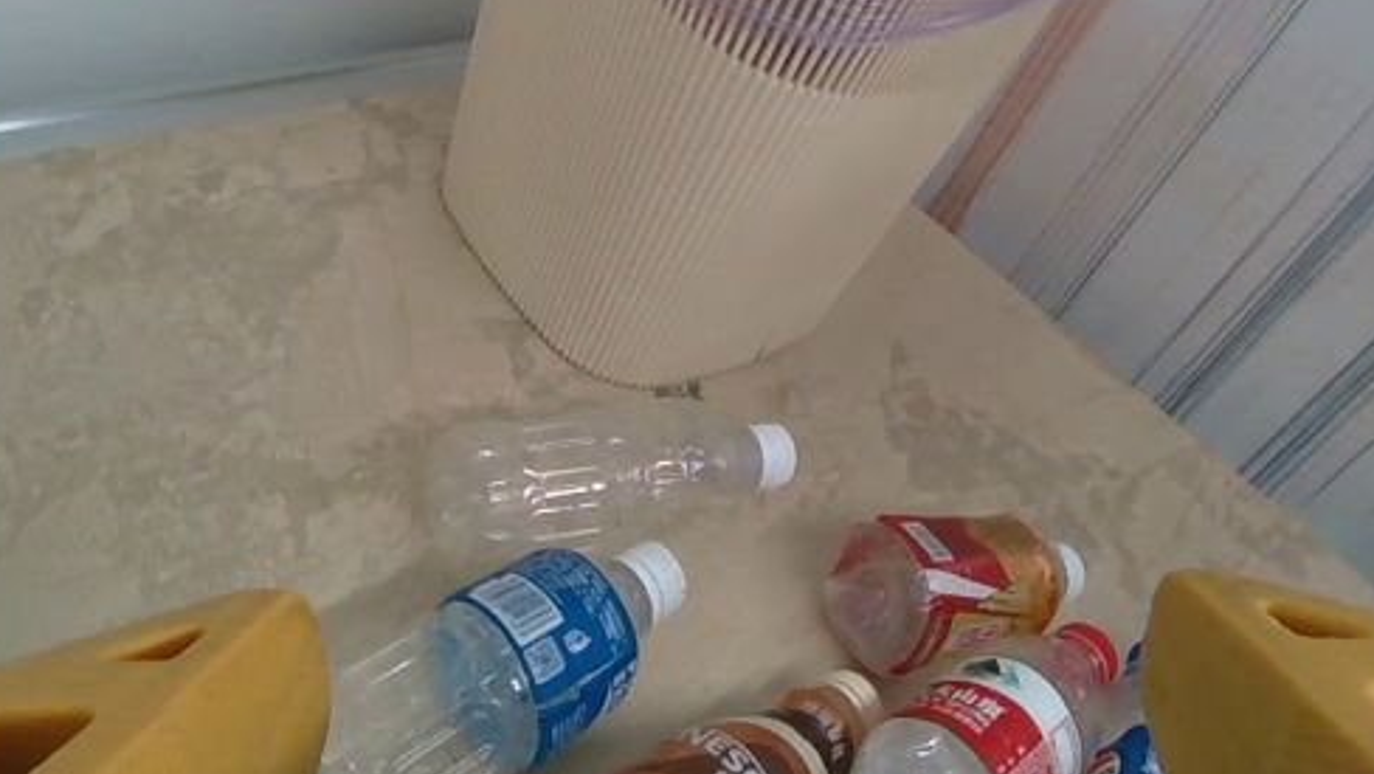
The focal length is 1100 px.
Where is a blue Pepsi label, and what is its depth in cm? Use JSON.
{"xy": [553, 606], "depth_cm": 37.2}
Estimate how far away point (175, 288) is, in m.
0.495
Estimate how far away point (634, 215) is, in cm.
49.6
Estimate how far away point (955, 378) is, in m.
0.675
